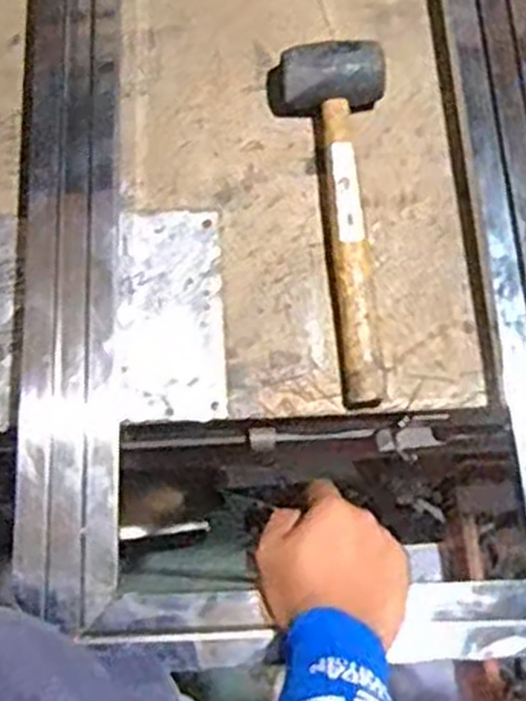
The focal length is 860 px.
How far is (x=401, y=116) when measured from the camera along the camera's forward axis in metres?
0.820

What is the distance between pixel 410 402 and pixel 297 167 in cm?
24.2

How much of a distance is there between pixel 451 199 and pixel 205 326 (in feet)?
0.850

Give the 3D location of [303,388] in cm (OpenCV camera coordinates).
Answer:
(3.4, 3.0, 75.6)

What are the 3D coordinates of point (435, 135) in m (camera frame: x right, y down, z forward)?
(0.167, -0.210, 0.819)

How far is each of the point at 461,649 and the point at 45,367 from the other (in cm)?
38.3

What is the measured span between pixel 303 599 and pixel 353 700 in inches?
4.91

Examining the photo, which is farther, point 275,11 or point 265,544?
point 275,11

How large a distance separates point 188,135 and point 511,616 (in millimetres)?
493

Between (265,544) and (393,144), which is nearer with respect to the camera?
(265,544)

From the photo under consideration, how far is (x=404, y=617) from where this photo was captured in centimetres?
67.5

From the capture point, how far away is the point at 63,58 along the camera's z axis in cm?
77.4

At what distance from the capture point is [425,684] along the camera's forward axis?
141.7 centimetres

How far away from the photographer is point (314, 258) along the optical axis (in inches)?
31.08

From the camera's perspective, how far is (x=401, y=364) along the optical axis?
0.764 m

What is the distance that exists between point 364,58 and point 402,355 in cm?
27.4

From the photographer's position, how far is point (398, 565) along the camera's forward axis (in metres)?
0.669

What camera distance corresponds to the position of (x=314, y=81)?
77.4 centimetres

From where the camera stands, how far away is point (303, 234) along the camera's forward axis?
2.604 ft

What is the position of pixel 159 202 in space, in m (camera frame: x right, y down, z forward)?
(-0.097, -0.141, 0.796)

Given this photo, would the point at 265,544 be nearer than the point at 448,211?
Yes
